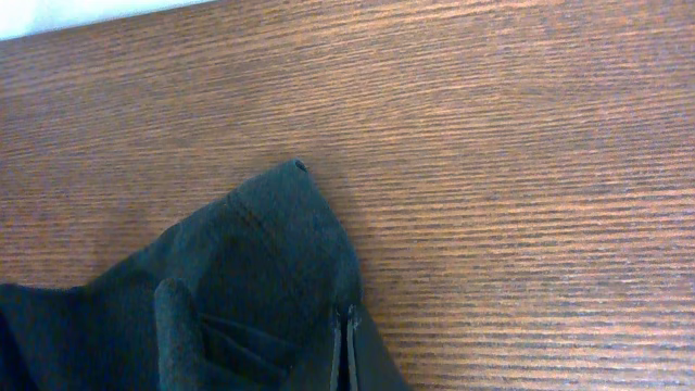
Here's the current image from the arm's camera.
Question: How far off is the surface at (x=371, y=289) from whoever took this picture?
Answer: 4.0 inches

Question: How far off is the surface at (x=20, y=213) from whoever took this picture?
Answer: 5.2 inches

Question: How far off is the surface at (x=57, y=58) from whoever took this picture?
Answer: 5.7 inches

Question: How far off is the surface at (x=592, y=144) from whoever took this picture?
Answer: 3.8 inches

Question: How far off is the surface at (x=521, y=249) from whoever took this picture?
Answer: 3.7 inches

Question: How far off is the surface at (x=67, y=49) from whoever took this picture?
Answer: 5.7 inches

